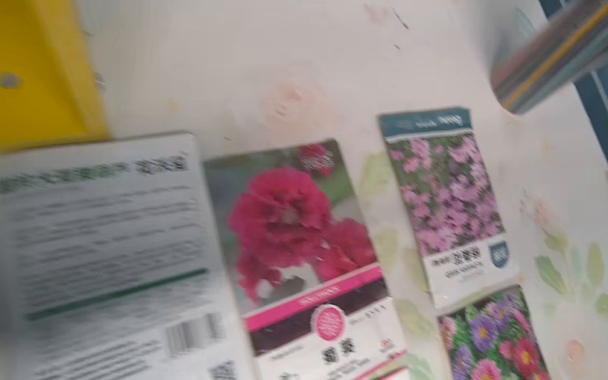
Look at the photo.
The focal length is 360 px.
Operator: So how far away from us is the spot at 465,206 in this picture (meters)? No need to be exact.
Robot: 0.33 meters
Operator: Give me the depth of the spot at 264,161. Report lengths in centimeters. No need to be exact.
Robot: 28 centimeters
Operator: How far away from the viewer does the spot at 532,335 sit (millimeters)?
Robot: 316 millimeters
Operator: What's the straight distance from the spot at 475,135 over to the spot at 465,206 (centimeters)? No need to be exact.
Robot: 9 centimeters
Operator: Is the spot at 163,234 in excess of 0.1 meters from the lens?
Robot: yes
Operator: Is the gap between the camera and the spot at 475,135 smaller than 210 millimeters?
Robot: no
